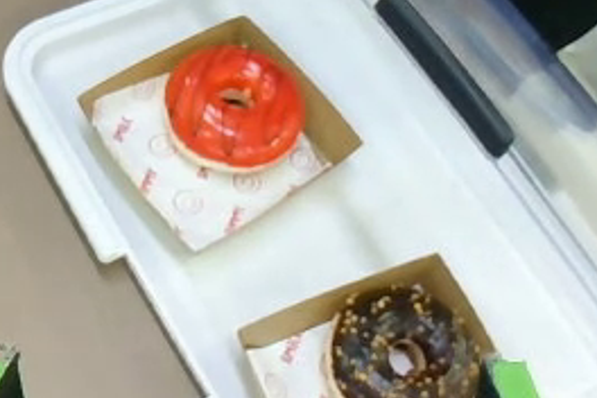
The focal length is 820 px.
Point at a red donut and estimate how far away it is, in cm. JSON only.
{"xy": [236, 107], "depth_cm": 52.3}
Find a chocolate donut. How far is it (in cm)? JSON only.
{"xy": [401, 360], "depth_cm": 46.0}
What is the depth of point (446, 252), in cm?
53.3
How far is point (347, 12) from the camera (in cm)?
62.3
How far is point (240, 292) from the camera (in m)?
0.495
